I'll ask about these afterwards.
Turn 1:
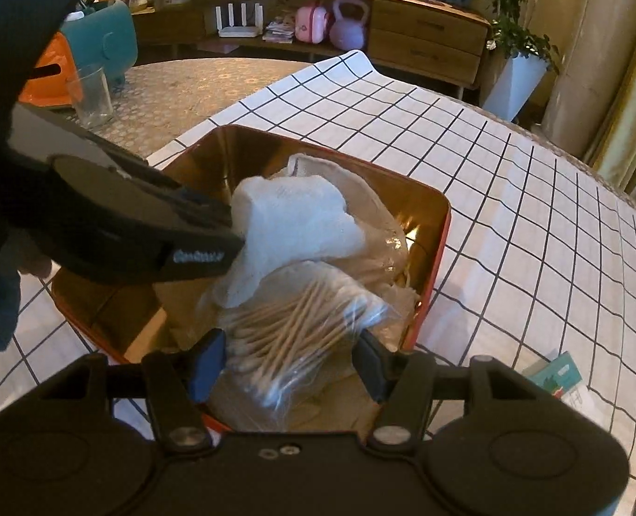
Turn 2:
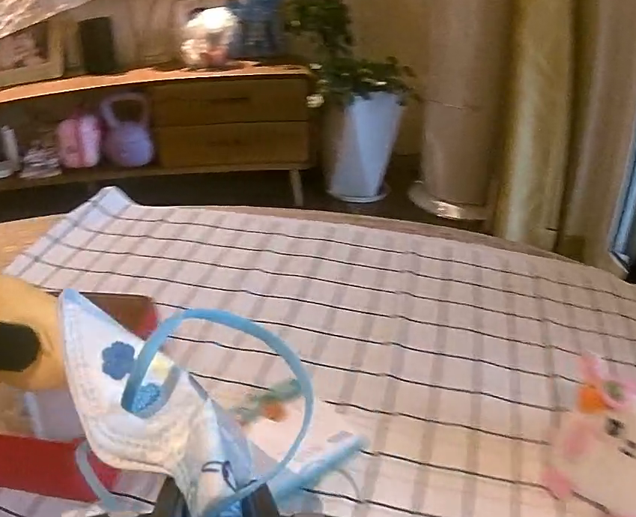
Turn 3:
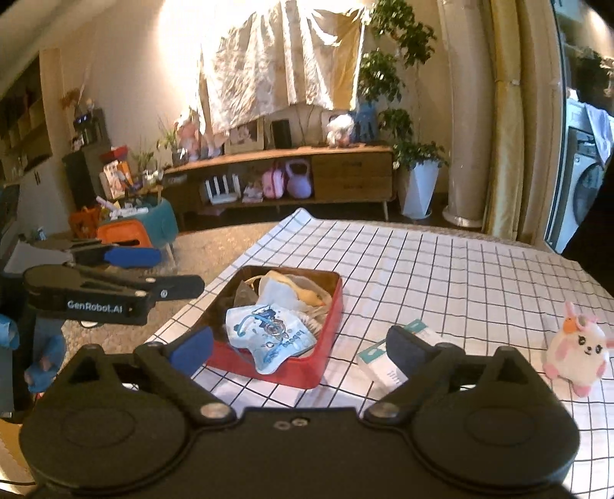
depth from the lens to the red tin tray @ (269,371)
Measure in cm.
30.2 cm.

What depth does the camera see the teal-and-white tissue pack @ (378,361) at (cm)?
34.4 cm.

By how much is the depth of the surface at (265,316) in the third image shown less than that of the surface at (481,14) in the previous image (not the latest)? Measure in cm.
119.6 cm.

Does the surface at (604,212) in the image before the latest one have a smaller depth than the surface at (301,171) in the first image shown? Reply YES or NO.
NO.

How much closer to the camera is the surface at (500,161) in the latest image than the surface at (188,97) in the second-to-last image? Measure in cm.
51.0 cm.

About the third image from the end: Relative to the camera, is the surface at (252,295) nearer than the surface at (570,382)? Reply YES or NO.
YES.

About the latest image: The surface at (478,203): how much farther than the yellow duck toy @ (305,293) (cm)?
107.3 cm.

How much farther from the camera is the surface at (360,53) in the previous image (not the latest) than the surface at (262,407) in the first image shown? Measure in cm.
175.9 cm.

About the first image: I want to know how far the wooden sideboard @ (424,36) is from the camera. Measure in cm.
121.1 cm.

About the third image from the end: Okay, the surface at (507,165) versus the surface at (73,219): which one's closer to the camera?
The surface at (73,219).

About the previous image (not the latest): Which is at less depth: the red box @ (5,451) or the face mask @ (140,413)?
The face mask.

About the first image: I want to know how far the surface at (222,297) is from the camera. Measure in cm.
14.8 cm.

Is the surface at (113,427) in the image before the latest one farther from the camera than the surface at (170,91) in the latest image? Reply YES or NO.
NO.

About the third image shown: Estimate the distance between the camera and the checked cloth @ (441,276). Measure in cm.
50.8 cm.

